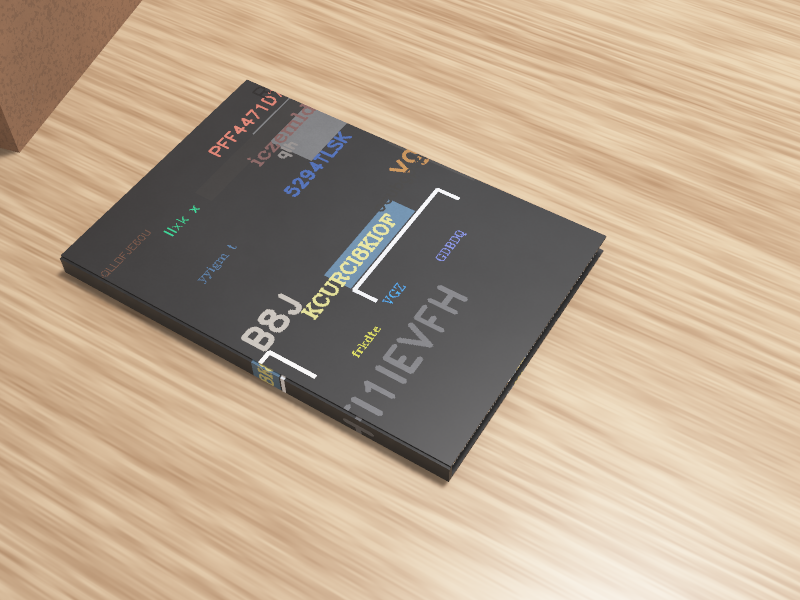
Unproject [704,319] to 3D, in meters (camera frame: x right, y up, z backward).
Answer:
(0.121, -0.008, -0.434)

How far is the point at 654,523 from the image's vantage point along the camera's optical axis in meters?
0.381

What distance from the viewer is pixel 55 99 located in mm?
513

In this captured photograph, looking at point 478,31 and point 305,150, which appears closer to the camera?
point 305,150

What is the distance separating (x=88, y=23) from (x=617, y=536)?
0.343 meters

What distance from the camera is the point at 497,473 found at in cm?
39.4

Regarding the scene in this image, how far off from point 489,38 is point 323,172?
12.8 cm

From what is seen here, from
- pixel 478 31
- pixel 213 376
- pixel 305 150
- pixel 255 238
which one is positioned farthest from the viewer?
pixel 478 31

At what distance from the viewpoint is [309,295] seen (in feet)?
1.416

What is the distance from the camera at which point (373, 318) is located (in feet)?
1.392

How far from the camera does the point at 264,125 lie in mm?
491

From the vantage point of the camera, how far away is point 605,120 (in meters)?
0.505

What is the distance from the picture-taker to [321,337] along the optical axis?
0.419 meters

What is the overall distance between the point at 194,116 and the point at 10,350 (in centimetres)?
14.5

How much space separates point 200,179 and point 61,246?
6.5 centimetres

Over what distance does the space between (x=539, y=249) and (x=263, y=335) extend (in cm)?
11.7

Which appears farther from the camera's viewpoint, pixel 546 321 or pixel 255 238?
pixel 255 238

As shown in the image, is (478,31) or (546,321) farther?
(478,31)

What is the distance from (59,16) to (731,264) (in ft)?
1.045

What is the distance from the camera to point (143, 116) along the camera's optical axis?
511 millimetres

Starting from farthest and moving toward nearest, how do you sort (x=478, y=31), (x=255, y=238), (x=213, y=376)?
(x=478, y=31) > (x=255, y=238) > (x=213, y=376)

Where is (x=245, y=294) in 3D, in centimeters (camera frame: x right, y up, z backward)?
(-6.1, 0.2, -43.2)

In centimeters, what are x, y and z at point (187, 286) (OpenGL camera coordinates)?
(-8.5, 0.5, -43.5)
